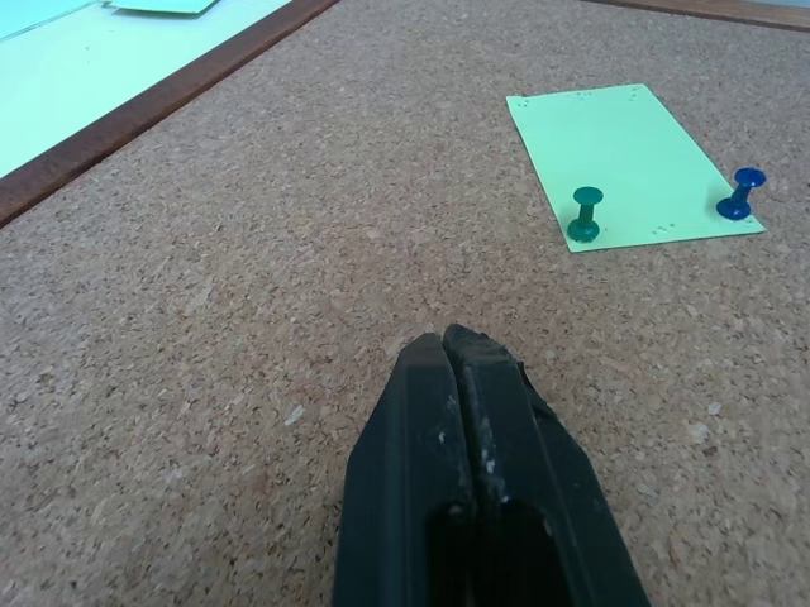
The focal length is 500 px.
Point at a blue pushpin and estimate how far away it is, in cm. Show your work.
Pixel: (741, 195)
Edge pixels: (729, 219), (754, 168)
Apparent size = sqrt((754 - 729)^2 + (219 - 168)^2) = 57 px
True size ≈ 1.4 cm
Distance from the camera = focal length * true size / apparent size = 500 * 1.4 / 57 = 12.3 cm
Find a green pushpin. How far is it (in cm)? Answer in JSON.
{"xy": [585, 216], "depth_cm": 12.5}
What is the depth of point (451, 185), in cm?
14.4
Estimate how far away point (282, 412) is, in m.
0.10
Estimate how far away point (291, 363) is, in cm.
10.8
